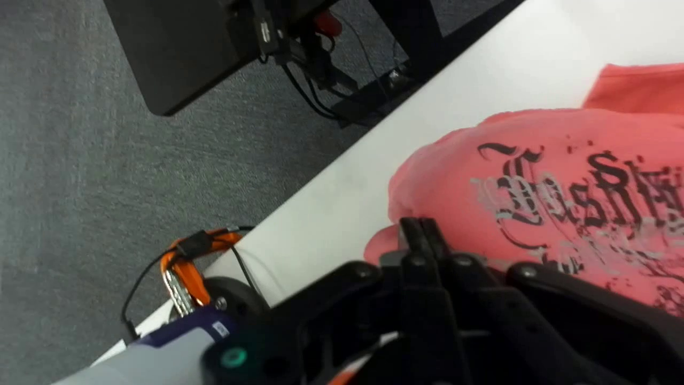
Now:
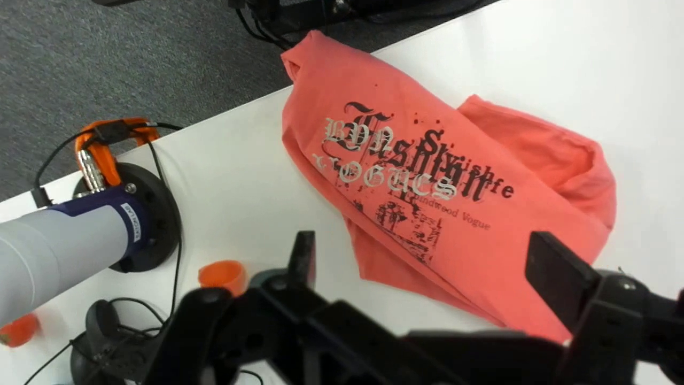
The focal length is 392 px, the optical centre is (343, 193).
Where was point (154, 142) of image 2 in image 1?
[237, 245]
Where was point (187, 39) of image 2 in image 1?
[264, 159]
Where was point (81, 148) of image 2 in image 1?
[166, 269]
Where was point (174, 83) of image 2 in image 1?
[260, 203]
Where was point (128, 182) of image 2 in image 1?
[217, 297]
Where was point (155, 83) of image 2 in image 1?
[244, 207]
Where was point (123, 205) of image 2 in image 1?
[214, 325]
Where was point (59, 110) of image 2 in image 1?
hidden
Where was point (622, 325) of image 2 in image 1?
on the gripper
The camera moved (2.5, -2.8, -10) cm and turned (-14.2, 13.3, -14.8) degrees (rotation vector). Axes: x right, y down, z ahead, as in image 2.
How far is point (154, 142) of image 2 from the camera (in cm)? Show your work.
In image 1: (237, 245)
Lens distortion: small
Without the rotation = (237, 245) rotated by (14.2, -13.3, 14.8) degrees = (132, 104)
Parallax in y = 104 - 142 = -38 px
Pixels from centre = 104 - 193 = -89 px
Depth = (focal length · move down - pixels from centre · move ahead) / parallax = (392 · (-2.8) - (-89) · (-10)) / (-38) = (-1097.6 - 890) / (-38) = -1987.6 / (-38) = 52.3 cm
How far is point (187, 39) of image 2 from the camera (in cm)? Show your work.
In image 1: (264, 159)
Lens distortion: small
Without the rotation = (264, 159) rotated by (14.2, -13.3, 14.8) degrees = (182, 15)
Parallax in y = 15 - 39 = -24 px
Pixels from centre = 15 - 193 = -178 px
Depth = (focal length · move down - pixels from centre · move ahead) / parallax = (392 · (-2.8) - (-178) · (-10)) / (-24) = (-1097.6 - 1780) / (-24) = -2877.6 / (-24) = 119.9 cm
